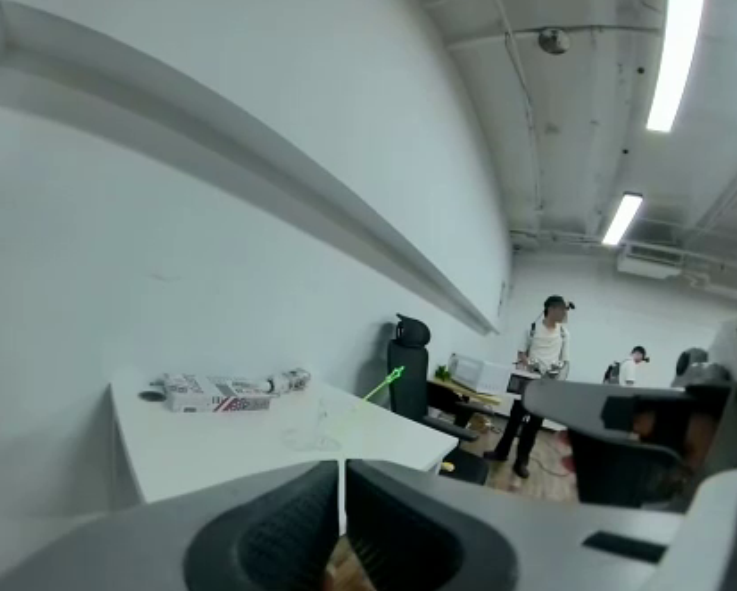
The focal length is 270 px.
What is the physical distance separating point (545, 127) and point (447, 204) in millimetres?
1870

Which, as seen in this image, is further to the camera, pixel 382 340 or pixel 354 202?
pixel 382 340

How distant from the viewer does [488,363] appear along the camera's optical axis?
6.664 ft

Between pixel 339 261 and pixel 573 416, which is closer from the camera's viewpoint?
pixel 573 416

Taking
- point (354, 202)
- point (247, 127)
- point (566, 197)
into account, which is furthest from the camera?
point (566, 197)

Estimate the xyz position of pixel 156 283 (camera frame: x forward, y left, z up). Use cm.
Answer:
(57.0, 54.1, 4.4)

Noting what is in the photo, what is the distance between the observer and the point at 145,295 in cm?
54.8

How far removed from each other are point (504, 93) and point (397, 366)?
7.877ft

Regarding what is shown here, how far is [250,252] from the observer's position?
80.5cm

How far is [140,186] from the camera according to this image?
512mm

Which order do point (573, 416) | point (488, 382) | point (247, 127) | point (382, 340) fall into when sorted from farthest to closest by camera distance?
point (488, 382), point (382, 340), point (247, 127), point (573, 416)

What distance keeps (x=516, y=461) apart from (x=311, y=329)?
103.30 inches

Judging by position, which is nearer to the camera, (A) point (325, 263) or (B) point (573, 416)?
(B) point (573, 416)

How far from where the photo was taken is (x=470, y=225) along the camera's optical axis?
7.332 feet

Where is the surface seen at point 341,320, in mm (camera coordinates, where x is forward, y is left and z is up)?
(1221, 122, -114)

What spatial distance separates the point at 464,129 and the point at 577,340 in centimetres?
403.4

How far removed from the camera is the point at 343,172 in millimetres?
887

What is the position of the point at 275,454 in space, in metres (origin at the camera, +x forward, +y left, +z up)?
(0.448, 0.176, -0.308)

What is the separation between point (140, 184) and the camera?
1.680 ft

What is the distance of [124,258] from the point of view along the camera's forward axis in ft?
1.64

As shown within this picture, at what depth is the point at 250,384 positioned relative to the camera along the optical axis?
2.336ft

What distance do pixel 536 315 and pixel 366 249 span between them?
14.471 ft

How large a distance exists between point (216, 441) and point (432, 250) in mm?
1454
